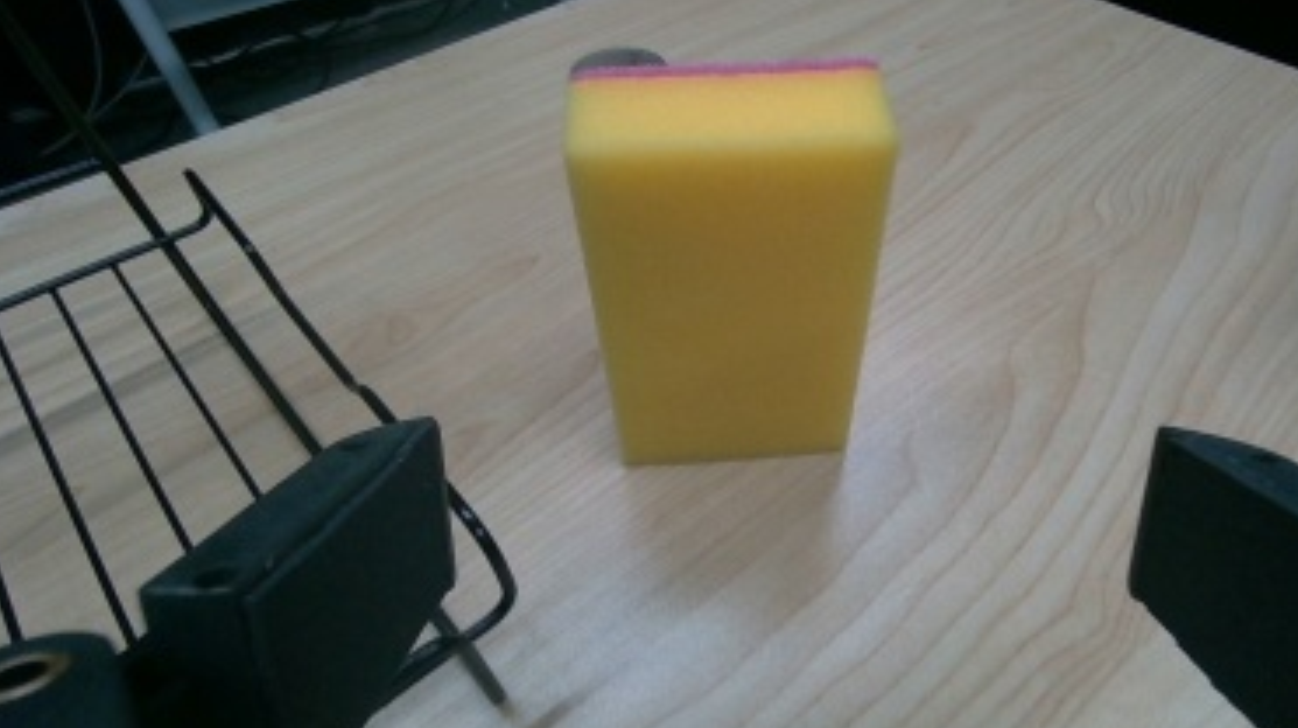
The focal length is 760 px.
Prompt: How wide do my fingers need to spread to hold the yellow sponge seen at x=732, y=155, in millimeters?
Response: roughly 66 mm

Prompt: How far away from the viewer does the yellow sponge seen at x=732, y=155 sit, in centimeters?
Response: roughly 15.5 cm

